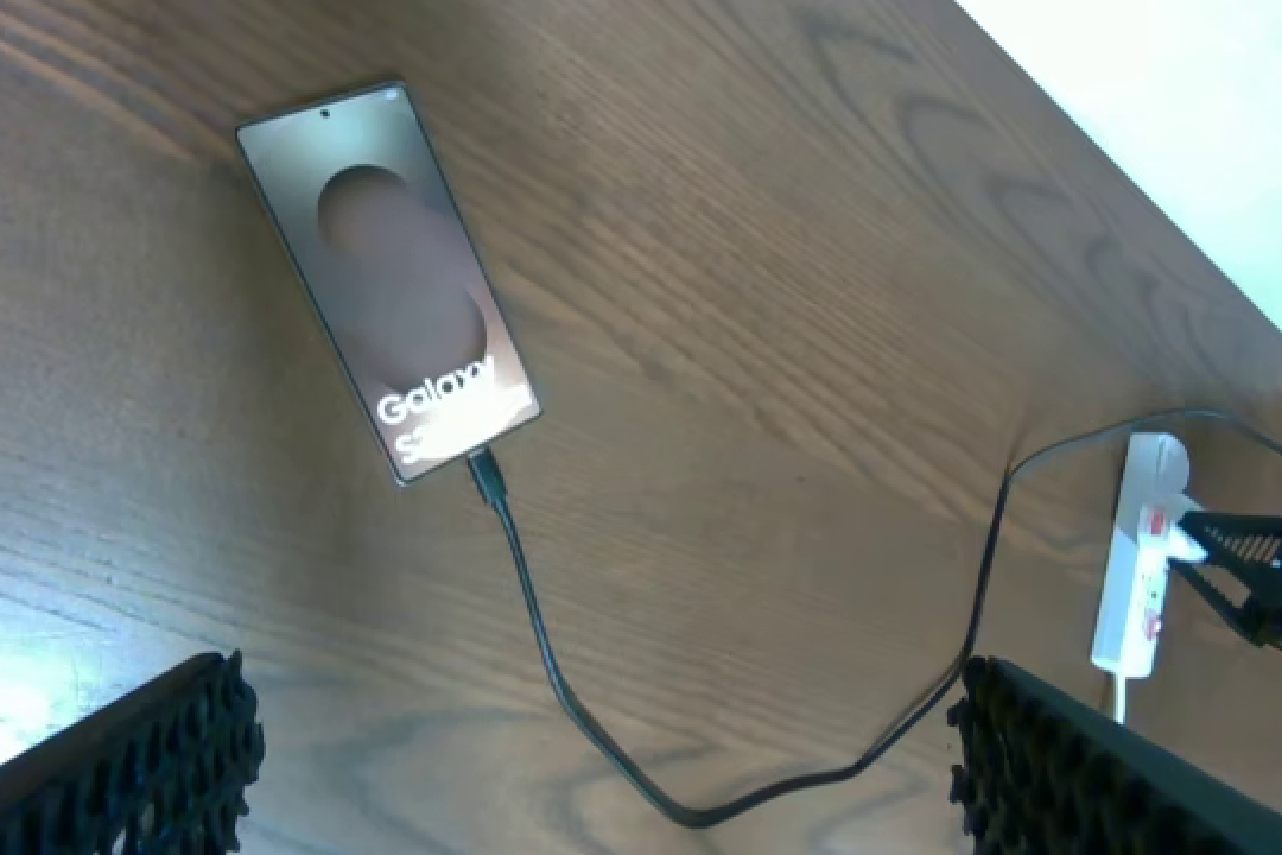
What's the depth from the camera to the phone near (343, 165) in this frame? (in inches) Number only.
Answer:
12.9
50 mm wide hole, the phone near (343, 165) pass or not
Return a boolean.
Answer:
False
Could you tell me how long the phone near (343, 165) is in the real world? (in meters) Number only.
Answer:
0.161
